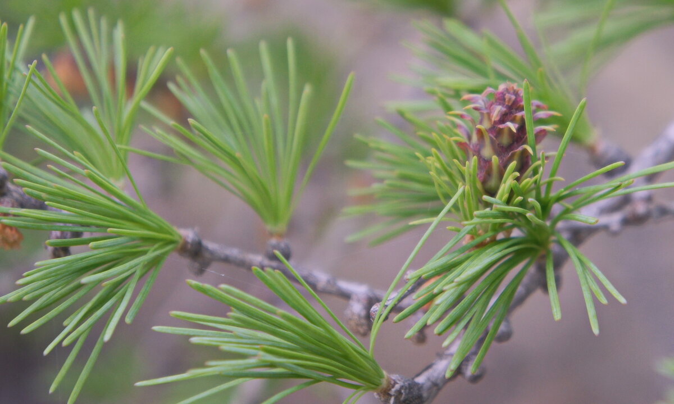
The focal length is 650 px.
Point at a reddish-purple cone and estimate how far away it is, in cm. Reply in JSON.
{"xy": [499, 133], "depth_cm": 7.1}
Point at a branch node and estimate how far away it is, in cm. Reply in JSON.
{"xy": [193, 251], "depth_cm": 7.9}
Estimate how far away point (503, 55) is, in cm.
9.2
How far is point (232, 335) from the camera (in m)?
0.064
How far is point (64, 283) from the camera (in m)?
0.071
